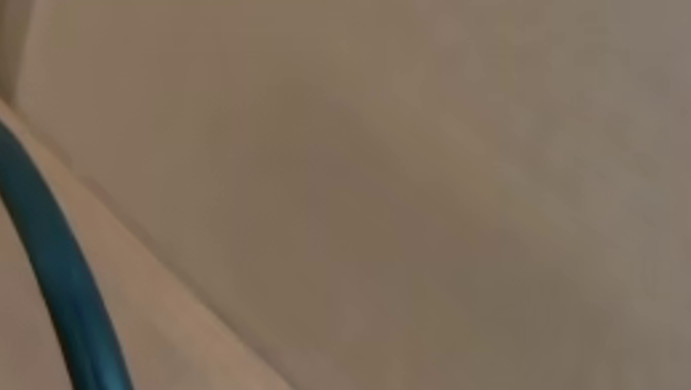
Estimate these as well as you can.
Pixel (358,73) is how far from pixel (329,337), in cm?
around 20.1 cm
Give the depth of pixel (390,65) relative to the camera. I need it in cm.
around 49.6 cm
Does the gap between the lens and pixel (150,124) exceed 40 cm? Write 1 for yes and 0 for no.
1
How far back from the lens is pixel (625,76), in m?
around 0.432 m
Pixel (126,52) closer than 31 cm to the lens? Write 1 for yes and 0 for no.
0
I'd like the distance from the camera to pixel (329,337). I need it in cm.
around 61.6 cm
